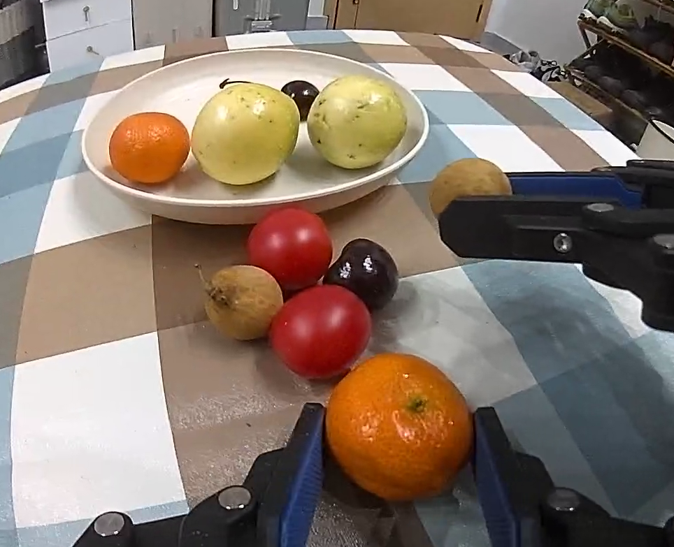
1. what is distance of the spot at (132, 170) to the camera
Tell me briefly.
It's about 18.8 centimetres away.
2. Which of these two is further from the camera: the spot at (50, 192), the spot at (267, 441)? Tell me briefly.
It would be the spot at (50, 192).
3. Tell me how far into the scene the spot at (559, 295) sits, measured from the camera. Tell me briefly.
It's 18.1 centimetres away.
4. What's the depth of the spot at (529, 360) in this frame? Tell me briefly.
Roughly 15.5 centimetres.
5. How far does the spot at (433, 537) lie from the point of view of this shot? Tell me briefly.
Depth: 10.8 centimetres.
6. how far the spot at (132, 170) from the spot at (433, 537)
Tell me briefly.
That's roughly 19.7 centimetres.
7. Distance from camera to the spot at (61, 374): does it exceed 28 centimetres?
Nope.
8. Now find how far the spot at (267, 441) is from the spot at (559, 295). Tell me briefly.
About 14.4 centimetres, straight-line.
